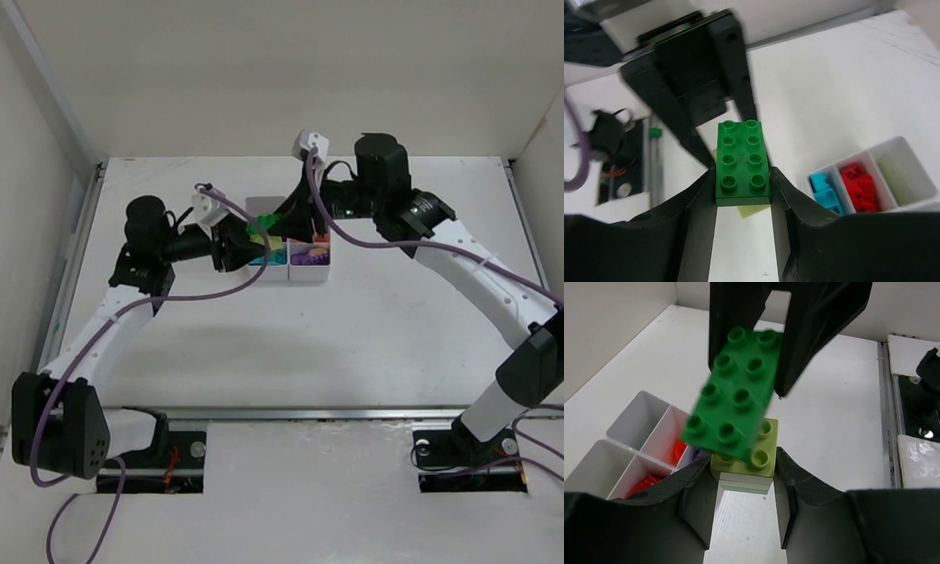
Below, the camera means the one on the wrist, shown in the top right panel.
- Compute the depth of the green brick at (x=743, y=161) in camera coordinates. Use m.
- approximately 0.143 m
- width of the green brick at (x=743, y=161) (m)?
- approximately 0.031 m
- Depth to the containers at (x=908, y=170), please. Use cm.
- approximately 33.8 cm
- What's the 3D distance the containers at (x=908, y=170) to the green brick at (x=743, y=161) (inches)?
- approximately 12.1 in
